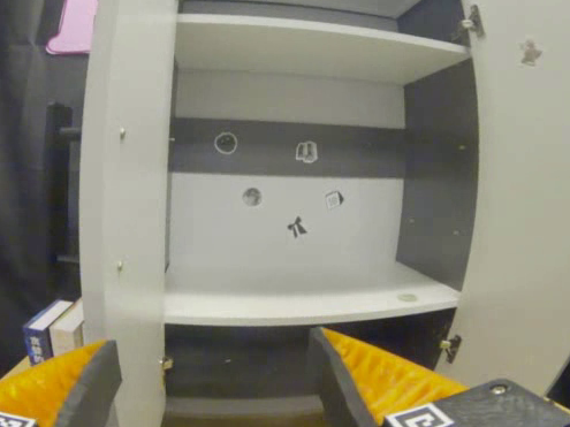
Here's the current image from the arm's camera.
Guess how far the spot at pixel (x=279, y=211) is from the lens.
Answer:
Roughly 569 mm
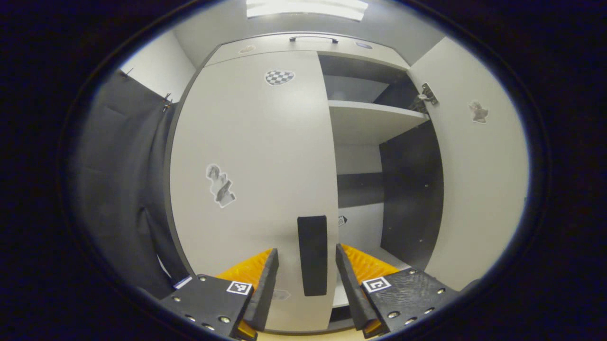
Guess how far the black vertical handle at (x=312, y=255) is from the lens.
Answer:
Roughly 169 mm
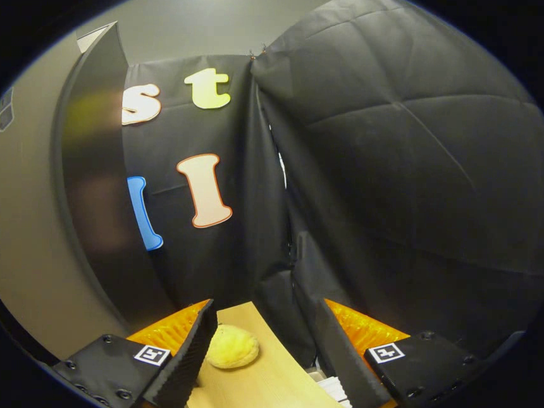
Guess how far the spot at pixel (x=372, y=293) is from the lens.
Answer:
Roughly 548 mm
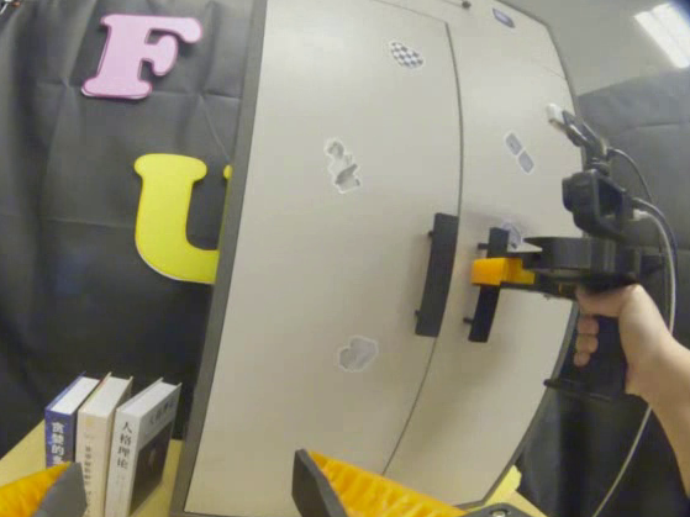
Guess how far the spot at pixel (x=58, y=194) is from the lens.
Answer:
Roughly 806 mm
